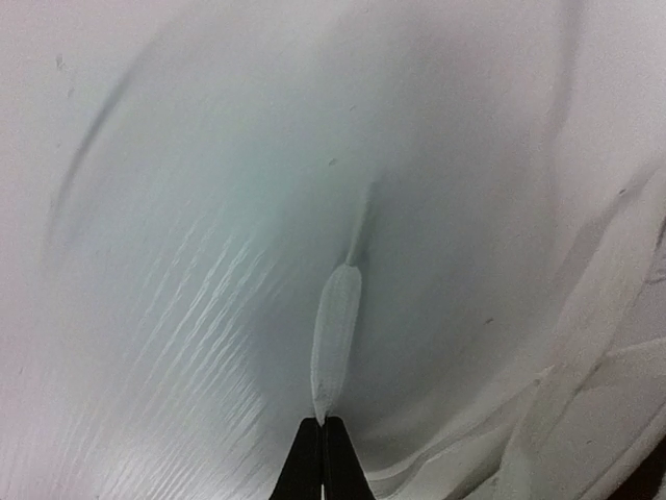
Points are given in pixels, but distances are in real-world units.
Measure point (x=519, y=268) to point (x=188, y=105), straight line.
0.101 m.
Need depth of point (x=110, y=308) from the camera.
0.100 m.
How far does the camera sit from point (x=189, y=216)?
0.094 m.
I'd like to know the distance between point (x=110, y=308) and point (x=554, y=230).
0.134 m.
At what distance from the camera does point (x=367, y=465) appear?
0.095 m.
